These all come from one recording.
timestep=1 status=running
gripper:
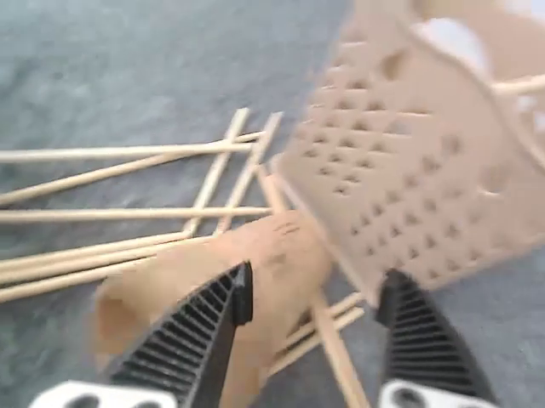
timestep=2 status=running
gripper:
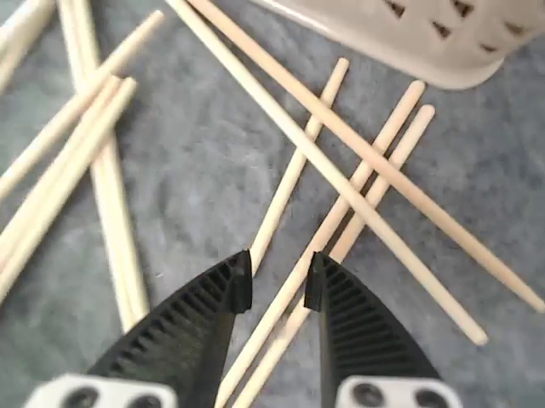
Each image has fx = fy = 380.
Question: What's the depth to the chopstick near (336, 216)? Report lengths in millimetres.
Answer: 151

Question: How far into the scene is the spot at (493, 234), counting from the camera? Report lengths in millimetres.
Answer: 150

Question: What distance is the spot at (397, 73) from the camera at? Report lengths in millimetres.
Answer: 150

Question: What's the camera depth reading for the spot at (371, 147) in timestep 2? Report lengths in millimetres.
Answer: 149

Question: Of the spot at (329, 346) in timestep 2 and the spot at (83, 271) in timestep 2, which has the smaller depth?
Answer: spot at (329, 346) in timestep 2

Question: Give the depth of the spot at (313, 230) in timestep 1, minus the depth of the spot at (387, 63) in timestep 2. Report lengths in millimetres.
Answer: 107

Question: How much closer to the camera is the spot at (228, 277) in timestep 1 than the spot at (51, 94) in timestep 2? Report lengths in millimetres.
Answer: 41

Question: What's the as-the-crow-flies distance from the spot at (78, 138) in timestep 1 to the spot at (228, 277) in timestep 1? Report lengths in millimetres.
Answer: 184

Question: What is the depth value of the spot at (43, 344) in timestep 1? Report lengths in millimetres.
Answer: 196

